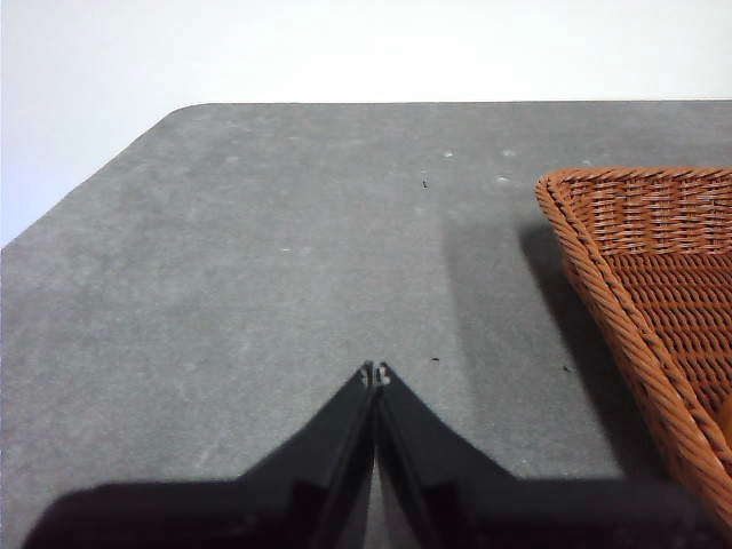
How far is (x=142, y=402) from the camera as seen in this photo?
0.279 m

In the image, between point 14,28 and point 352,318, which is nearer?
point 352,318

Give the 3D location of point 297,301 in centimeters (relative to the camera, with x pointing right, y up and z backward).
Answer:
(-5.2, -1.8, -35.2)

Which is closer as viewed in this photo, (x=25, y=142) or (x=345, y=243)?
(x=345, y=243)

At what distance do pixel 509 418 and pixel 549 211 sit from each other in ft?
0.444

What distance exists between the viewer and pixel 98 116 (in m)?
0.751

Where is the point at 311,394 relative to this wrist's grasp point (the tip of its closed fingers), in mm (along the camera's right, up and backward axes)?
(-34, -38, -149)

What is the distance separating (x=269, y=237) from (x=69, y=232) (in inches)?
6.64

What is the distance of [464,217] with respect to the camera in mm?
451

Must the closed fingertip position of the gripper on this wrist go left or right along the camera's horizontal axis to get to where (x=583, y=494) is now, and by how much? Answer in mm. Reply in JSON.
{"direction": "right", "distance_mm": 22}

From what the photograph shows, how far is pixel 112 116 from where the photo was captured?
75.3 cm

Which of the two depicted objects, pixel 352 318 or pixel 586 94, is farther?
pixel 586 94

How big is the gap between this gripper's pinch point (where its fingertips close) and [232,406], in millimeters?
166

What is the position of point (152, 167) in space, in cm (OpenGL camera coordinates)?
(-23.5, 11.4, -55.3)

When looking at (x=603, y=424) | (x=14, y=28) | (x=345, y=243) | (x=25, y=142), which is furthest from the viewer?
(x=25, y=142)

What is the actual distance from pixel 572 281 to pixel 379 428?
269 millimetres

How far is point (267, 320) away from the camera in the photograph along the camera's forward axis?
33.4 cm

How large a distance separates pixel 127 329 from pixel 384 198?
0.250m

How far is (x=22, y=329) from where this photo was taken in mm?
330

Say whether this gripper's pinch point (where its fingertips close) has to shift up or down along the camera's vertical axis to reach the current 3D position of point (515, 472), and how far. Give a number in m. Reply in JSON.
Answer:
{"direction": "down", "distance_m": 0.064}

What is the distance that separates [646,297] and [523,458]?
0.495ft

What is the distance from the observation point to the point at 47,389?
0.941ft

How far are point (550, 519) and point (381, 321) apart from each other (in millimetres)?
281

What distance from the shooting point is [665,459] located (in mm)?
233

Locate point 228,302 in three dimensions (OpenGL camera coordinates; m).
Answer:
(-0.099, -0.019, -0.351)

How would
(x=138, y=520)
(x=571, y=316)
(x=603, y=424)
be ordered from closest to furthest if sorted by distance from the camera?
(x=138, y=520), (x=603, y=424), (x=571, y=316)

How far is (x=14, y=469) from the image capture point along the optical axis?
0.802ft
